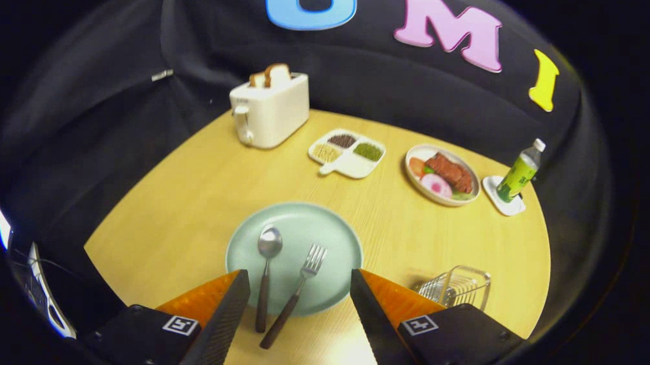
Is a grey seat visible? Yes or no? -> No
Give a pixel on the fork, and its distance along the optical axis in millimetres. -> (299, 290), 258mm
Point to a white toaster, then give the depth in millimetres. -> (270, 110), 439mm
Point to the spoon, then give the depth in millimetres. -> (265, 266), 282mm
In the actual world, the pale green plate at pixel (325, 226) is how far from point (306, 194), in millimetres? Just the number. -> 96
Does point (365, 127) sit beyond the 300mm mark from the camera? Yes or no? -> Yes
